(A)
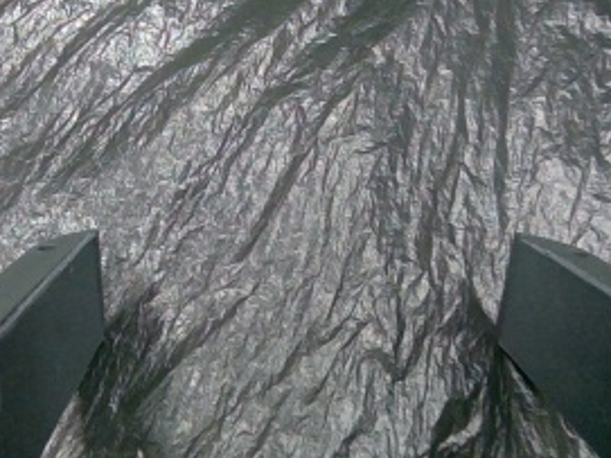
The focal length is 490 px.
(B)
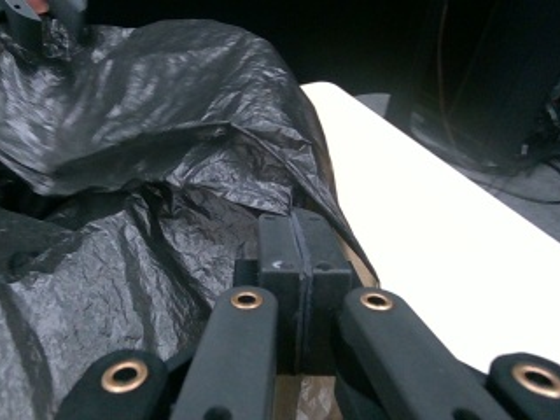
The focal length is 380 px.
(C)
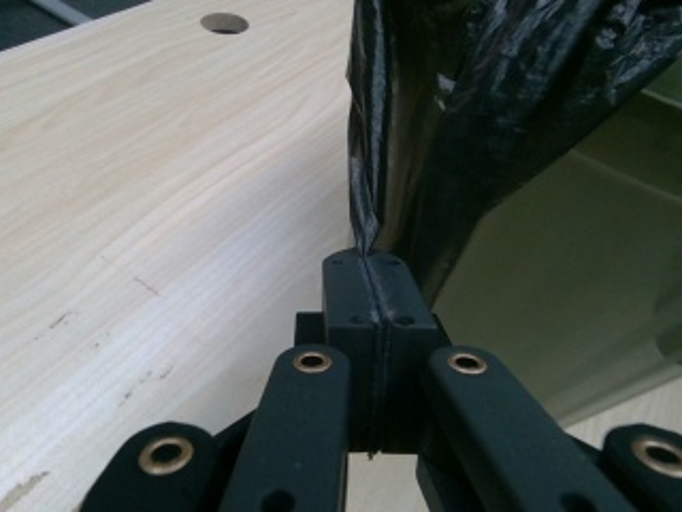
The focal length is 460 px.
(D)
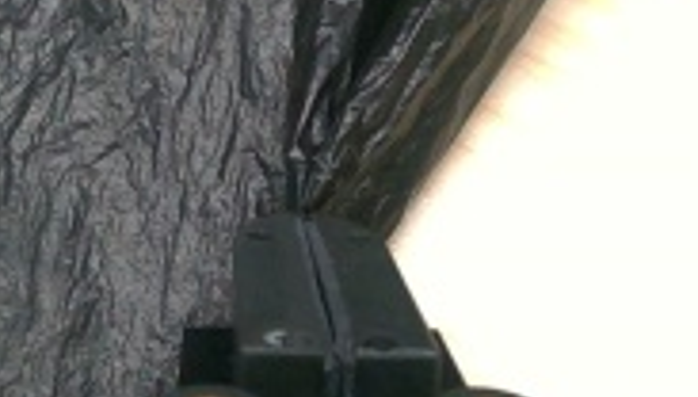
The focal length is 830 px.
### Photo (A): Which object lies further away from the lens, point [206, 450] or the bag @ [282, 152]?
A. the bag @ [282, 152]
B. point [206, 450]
A

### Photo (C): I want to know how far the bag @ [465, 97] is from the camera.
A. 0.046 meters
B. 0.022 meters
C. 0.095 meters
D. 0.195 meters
C

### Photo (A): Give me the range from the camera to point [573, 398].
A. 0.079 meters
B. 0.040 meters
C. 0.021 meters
A

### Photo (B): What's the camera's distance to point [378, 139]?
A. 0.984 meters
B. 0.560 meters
B

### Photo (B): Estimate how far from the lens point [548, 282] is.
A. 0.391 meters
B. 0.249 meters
A

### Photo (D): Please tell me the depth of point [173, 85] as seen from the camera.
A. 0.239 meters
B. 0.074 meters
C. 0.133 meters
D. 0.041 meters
C

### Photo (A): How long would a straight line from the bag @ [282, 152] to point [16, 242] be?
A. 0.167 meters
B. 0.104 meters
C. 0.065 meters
C

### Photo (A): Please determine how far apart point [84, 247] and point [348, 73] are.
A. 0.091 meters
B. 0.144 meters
A

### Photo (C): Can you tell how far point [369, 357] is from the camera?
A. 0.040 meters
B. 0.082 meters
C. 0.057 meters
B

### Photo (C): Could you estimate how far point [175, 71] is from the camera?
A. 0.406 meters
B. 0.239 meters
A

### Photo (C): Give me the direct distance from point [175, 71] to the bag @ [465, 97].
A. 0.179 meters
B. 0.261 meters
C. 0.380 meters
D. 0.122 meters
C

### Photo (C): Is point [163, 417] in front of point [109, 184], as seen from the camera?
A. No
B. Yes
B

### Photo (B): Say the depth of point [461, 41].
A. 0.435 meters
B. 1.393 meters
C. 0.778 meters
B

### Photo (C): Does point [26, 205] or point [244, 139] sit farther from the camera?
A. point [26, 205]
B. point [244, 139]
B

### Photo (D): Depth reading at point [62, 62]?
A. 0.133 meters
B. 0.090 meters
A

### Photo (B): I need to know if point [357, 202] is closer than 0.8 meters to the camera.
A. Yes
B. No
A

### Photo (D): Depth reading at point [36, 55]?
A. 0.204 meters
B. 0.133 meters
B

